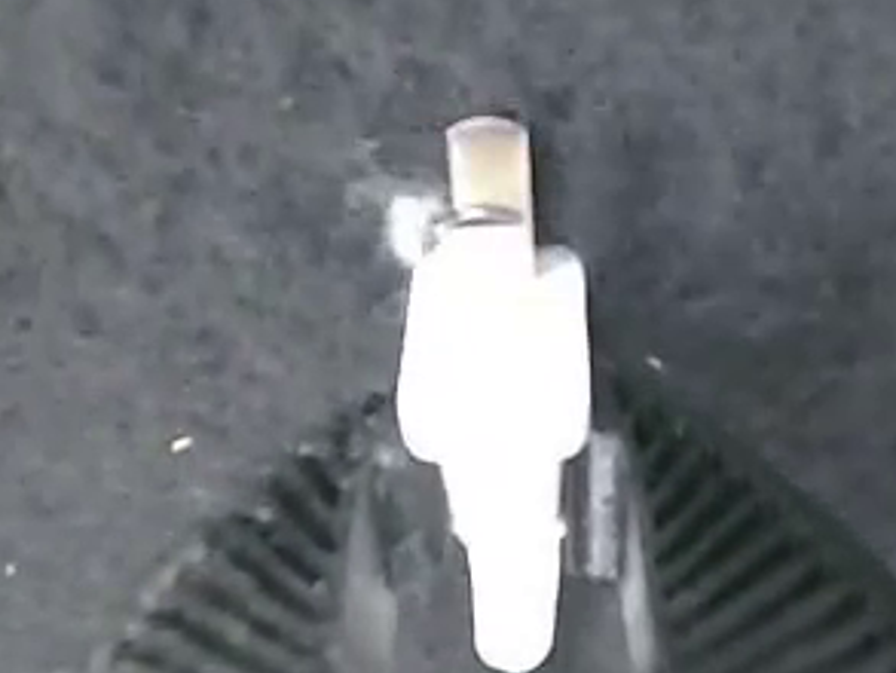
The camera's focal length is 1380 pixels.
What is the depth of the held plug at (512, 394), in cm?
10.9
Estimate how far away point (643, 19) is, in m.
0.104
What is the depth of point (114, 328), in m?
0.123
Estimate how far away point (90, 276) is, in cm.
12.0
